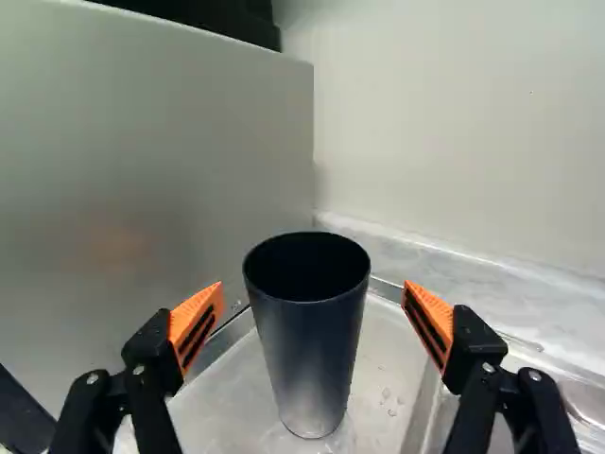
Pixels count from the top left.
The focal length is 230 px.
1. What is the real-world size of the dark cup at its longest?
1. 4.3 cm 2. 16.9 cm 3. 8.5 cm 4. 2.2 cm
2
2. what depth is the dark cup at
1. 21.0 cm 2. 5.1 cm 3. 10.3 cm 4. 42.7 cm
1
3. the dark cup how wide
1. 3.5 cm 2. 6.8 cm 3. 1.8 cm
2
